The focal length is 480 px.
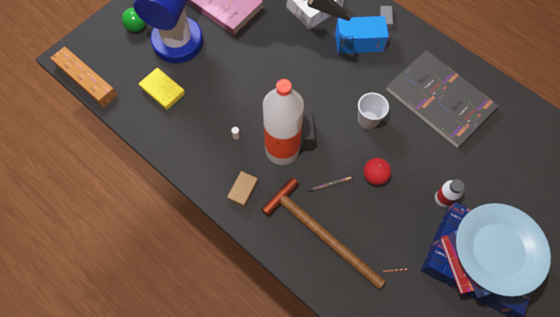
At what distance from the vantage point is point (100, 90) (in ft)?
4.110

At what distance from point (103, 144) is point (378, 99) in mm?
1354

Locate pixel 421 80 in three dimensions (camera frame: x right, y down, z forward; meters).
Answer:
(0.385, -0.213, 1.292)

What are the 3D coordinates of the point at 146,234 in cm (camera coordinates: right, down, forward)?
(-54.5, 30.8, 193.9)

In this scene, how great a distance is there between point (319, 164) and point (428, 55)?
448 millimetres

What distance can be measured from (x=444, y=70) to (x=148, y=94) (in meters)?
0.806

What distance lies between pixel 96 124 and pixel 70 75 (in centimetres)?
90.4

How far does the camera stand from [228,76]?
131.7 cm

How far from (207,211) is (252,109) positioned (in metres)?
0.302

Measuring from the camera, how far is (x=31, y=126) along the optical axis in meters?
2.126

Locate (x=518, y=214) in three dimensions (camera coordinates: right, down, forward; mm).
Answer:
(512, 120, 1019)

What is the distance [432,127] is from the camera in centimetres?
125.7

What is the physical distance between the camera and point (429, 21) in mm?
2364

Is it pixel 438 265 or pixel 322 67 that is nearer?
pixel 438 265

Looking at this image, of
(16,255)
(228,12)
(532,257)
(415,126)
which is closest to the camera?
(532,257)

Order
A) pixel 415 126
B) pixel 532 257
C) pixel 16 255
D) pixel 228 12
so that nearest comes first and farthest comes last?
pixel 532 257
pixel 415 126
pixel 228 12
pixel 16 255

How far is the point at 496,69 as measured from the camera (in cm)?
133.0

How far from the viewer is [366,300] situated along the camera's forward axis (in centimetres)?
108.6

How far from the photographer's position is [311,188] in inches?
46.52

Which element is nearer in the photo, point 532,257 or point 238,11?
point 532,257

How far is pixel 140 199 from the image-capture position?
1.997 m

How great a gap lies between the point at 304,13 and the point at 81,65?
2.063 ft
